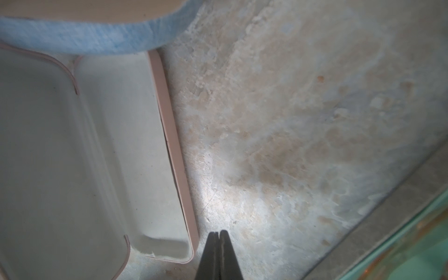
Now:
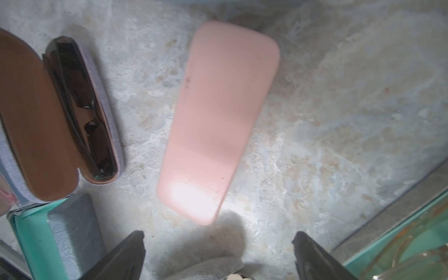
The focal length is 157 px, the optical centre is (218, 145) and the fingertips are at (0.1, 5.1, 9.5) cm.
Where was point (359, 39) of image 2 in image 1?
[270, 15]
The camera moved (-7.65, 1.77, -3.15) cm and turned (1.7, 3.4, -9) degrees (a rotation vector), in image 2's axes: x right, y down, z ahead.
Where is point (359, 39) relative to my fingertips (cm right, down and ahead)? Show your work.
Match in image 1: (270, 15)
Lens distortion: small
Corrected for the turn = (270, 15) rotated by (-1.7, -3.4, 9) degrees = (277, 34)
Shift in x = 277 - 359 = -82 px
Pixels from centre = 277 - 218 = 59 px
Depth = (focal length * move right - pixels from centre * move ahead) / shift = (157 * (-7.65) - 59 * (-3.15)) / (-82) = (-1201.05 - (-185.85)) / (-82) = -1015.2 / (-82) = 12.4 cm
Right of the camera ≈ 11.2 cm
Down from the camera ≈ -7.9 cm
From the fingertips = (right, down, depth) - fingertips = (11.2, -7.9, 12.4) - (0.1, 5.1, 9.5) = (11.1, -13.0, 2.9) cm
Between the fingers? no
